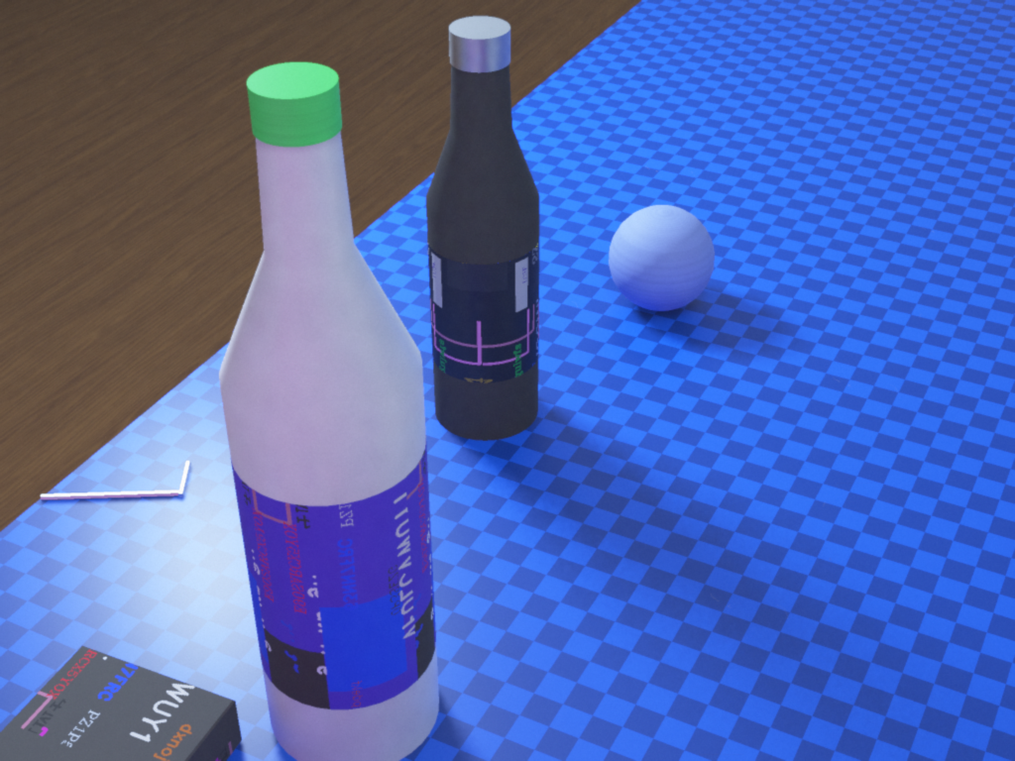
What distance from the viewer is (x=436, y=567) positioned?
717 millimetres

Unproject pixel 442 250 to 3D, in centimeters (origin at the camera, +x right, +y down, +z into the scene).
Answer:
(-3.4, -6.8, 74.1)

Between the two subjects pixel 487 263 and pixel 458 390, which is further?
pixel 458 390

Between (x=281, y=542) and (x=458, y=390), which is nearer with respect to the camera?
(x=281, y=542)

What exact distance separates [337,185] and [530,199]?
10.29 inches

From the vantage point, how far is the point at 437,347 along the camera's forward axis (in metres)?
0.783

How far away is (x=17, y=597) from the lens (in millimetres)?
701

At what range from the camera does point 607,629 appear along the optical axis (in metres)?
0.681

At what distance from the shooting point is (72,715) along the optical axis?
0.604 meters

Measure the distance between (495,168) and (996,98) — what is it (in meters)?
0.630

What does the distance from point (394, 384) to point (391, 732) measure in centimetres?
17.3

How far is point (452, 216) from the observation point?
28.55 inches

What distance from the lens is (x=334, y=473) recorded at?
0.517 m

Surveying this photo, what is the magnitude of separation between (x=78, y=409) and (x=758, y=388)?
1440mm

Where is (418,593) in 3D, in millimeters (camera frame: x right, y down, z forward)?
(-36, 86, 577)

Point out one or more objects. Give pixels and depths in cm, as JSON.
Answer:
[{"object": "bottle", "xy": [328, 453], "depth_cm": 51.1}, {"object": "hex key", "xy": [125, 494], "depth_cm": 76.1}]

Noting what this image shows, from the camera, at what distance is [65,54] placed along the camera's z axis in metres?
3.147

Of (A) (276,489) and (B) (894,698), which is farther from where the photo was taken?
(B) (894,698)
